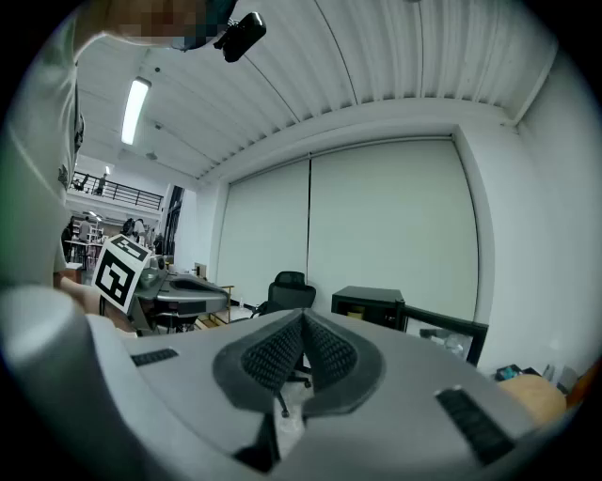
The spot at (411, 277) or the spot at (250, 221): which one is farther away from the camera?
Between the spot at (411, 277) and the spot at (250, 221), the object deeper in the scene is the spot at (250, 221).
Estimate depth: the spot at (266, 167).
The spot at (266, 167) lies at roughly 2.19 m from the camera.
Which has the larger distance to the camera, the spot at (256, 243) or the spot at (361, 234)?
In this photo, of the spot at (256, 243) and the spot at (361, 234), the more distant one is the spot at (256, 243).
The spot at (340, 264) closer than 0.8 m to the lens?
no
